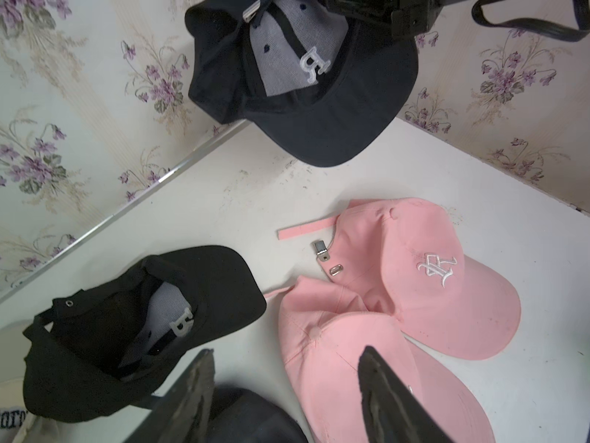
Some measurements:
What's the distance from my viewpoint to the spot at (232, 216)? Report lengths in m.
Roughly 0.46 m from the viewpoint.
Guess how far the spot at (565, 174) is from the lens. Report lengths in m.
The camera is 0.52 m from the spot at (565, 174).
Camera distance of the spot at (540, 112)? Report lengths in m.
0.49 m.
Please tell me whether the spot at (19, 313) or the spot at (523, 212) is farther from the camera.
That's the spot at (523, 212).
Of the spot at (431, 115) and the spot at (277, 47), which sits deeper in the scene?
That's the spot at (431, 115).
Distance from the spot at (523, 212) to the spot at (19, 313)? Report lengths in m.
0.87 m or so.
